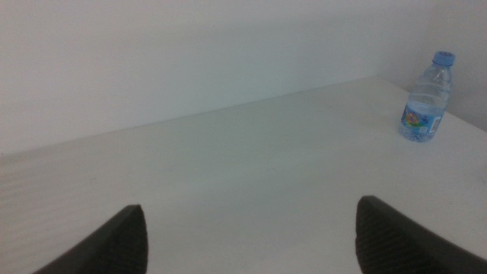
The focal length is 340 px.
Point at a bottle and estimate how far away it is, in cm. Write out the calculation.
Location: (428, 99)
Edges: (412, 140), (447, 52)
Size in the image = √((447 - 412)² + (140 - 52)²) = 95 px
Actual size ≈ 16.4 cm
Depth = focal length × actual size / size in the image = 340 × 16.4 / 95 = 58.7 cm
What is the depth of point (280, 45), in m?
0.709
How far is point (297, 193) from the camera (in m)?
0.540
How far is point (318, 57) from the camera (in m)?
0.775
